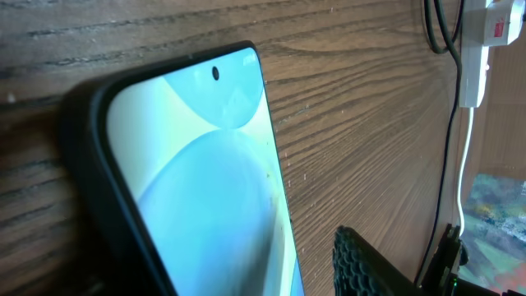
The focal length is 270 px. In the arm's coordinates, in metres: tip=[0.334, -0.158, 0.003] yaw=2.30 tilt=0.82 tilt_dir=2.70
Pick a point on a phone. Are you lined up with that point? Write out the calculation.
Phone: pixel (167, 140)
Where the gripper would land, going straight down: (261, 242)
Offset right in the picture ≈ -0.032 m
Offset up in the picture ≈ 0.039 m
Picture right, in the arm's axes = (cos(yaw), sin(yaw)) = (cos(2.30), sin(2.30)) = (-0.666, 0.746)
Picture up, in the arm's axes = (-sin(yaw), cos(yaw)) = (-0.746, -0.666)
Move = offset right × picture right + offset up × picture up = -0.032 × (-0.666, 0.746) + 0.039 × (-0.746, -0.666) = (-0.008, -0.050) m
Goal = tip + move = (0.334, -0.158) + (-0.008, -0.050) = (0.326, -0.208) m
Length of the move = √((-0.008)² + (-0.050)²) = 0.051 m
Lined up (within 0.02 m)? 0.051 ≥ 0.02, so no
